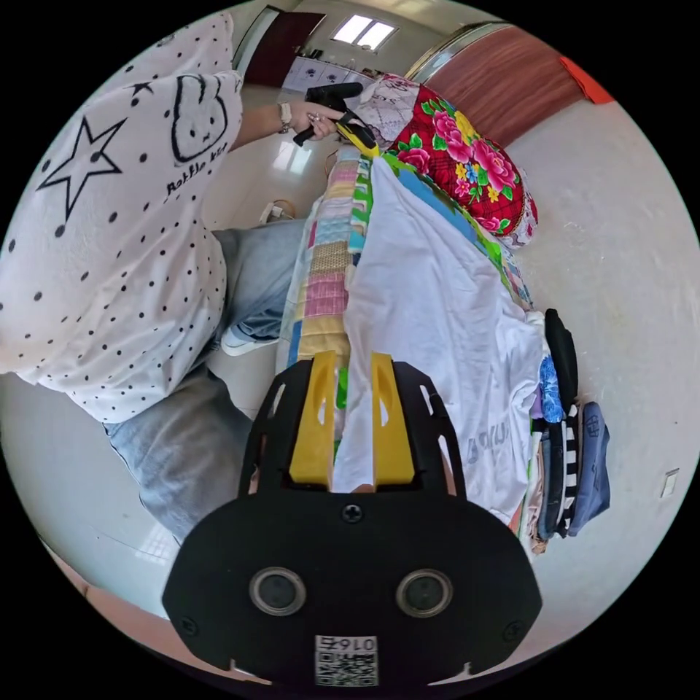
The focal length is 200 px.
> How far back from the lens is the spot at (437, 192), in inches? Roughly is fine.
21
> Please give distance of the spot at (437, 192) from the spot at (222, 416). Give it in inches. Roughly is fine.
35
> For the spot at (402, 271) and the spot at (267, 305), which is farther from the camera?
spot at (267, 305)
